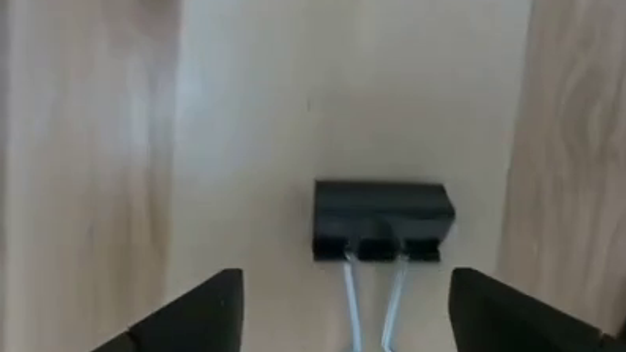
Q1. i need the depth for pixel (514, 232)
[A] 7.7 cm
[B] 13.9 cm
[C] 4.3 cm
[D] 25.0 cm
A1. [B] 13.9 cm

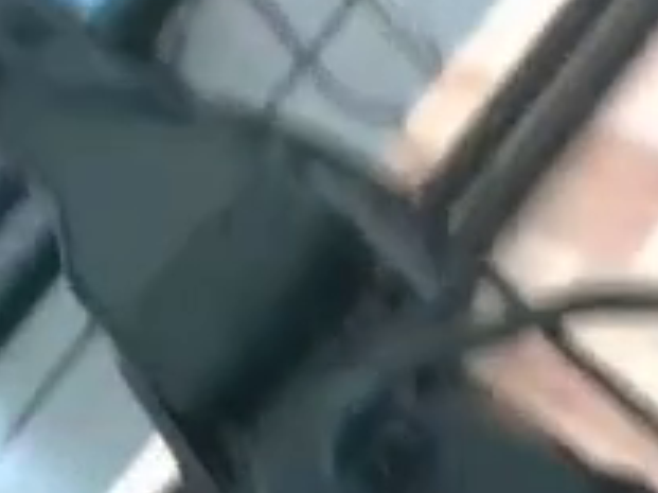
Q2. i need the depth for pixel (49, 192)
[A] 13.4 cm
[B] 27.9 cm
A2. [B] 27.9 cm

